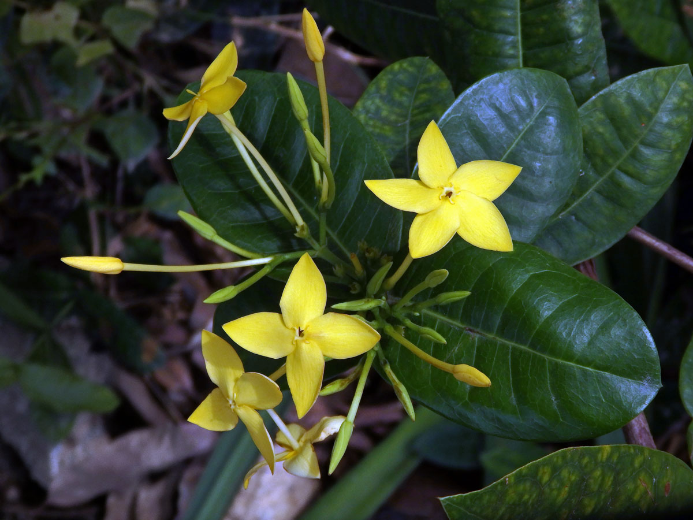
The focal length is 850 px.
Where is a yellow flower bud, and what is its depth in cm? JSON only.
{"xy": [96, 263], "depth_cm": 21.6}
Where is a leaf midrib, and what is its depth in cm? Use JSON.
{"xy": [519, 344], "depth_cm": 22.3}
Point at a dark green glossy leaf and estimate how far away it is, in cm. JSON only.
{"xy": [529, 347], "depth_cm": 22.1}
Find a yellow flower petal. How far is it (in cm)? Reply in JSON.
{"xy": [305, 375], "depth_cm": 20.4}
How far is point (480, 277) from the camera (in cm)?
22.9
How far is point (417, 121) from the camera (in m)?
0.274
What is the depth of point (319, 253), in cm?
24.4
